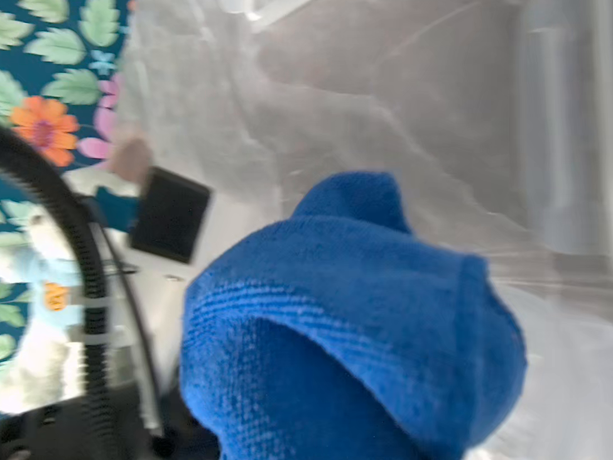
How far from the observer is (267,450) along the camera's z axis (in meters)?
0.063

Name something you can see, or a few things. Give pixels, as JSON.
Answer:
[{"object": "blue cloth", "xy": [349, 354]}]

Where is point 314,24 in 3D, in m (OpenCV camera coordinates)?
(0.005, -0.155, 0.314)

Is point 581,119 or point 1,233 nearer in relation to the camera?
point 581,119

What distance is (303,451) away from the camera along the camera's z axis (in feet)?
0.207

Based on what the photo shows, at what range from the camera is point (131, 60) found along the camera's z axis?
52.5cm

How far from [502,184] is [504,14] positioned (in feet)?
0.296

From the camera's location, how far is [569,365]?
0.636 ft

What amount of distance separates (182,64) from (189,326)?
1.383 feet

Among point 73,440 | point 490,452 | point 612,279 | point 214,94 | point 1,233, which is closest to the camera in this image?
point 73,440

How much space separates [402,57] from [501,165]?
97mm

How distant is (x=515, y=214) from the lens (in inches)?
8.45

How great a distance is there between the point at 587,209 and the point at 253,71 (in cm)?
27.8

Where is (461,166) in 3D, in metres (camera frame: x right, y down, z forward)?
(0.091, -0.035, 0.234)

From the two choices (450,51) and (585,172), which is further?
(450,51)

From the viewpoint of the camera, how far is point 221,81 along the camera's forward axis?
1.263 feet

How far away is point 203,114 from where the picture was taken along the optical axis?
1.316 ft

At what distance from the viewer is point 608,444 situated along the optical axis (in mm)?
182
